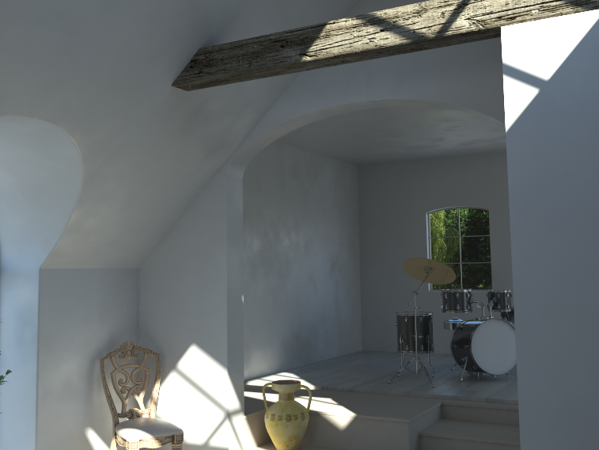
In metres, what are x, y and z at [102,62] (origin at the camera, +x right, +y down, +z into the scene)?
(-1.26, -1.04, 4.44)

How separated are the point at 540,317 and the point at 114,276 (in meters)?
4.01

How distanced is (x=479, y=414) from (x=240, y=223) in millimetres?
2892

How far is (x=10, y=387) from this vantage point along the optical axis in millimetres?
5775

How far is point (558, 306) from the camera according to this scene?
3664 mm

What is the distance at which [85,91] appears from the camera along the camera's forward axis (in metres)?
4.54

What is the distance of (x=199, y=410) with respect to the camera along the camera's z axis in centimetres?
629

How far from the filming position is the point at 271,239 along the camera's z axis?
8.88 metres

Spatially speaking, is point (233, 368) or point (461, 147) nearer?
point (233, 368)

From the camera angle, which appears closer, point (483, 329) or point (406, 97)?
point (406, 97)

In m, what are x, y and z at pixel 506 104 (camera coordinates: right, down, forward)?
(1.14, -0.66, 3.84)

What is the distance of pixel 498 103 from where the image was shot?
5131 millimetres

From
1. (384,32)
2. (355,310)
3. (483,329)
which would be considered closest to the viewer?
(384,32)

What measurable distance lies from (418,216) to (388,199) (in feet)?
1.84

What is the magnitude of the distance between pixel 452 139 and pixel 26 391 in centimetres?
600

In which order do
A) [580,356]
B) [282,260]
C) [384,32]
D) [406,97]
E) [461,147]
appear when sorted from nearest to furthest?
[580,356] < [384,32] < [406,97] < [282,260] < [461,147]

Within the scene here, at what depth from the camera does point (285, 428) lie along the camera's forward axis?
621 centimetres

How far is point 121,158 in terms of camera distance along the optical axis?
5288 millimetres

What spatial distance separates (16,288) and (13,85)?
2.25 m

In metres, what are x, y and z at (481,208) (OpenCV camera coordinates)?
(2.70, -0.24, 10.42)

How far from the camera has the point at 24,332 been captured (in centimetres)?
573

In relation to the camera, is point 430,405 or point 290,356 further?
point 290,356

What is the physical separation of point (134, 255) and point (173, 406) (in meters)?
1.42
